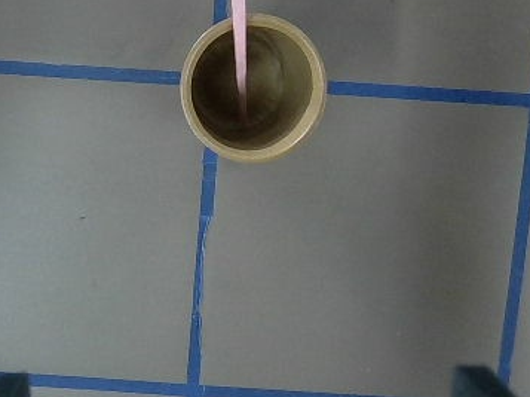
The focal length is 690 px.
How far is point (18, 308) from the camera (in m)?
0.526
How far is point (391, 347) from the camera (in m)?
0.527
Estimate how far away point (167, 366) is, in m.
0.530
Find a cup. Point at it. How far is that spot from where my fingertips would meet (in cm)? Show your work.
Where the fingertips would meet: at (236, 384), depth ≈ 16.0 cm
Cup: at (293, 97), depth ≈ 44.6 cm
Forward = object depth - fingertip depth = 44.6 - 16.0 = 28.6 cm
Right of the fingertips ≈ 5.8 cm
Down from the fingertips ≈ -8.2 cm
Total distance = √(forward² + right² + down²) = √(28.6² + 5.8² + (-8.2)²) = 30.3 cm
